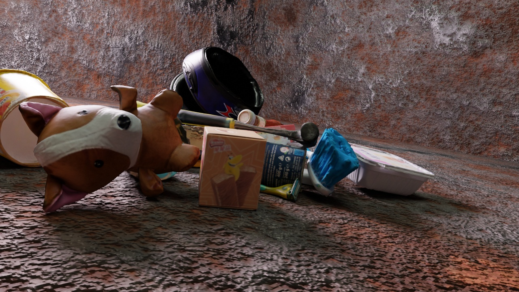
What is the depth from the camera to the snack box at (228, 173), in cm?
51.1
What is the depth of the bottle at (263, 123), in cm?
78.5
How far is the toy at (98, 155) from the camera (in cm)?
44.5
